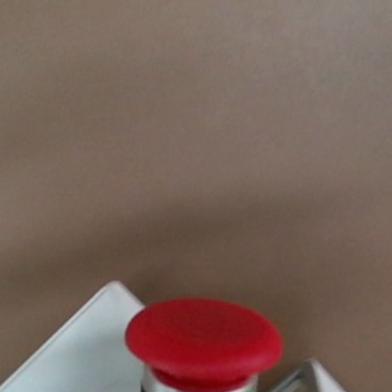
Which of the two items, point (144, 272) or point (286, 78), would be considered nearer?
point (286, 78)

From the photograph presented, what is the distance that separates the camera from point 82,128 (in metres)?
0.435

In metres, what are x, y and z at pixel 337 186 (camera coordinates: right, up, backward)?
(0.106, 0.007, -0.422)

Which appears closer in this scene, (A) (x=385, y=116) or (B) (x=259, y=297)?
(A) (x=385, y=116)

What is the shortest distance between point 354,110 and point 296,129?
44mm

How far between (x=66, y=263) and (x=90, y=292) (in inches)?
1.17

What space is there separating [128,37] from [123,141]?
0.075m

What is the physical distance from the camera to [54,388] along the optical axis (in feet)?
1.003

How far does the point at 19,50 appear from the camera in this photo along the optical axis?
1.418ft

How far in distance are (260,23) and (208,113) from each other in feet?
0.239

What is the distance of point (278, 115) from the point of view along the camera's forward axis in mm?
419

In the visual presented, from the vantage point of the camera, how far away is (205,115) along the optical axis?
424 millimetres

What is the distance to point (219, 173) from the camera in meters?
0.429

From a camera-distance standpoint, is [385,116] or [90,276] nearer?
[385,116]

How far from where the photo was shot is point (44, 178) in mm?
444

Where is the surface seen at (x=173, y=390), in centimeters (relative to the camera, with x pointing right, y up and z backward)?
(-0.5, -4.6, -12.9)

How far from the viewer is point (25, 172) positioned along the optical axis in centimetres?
44.5

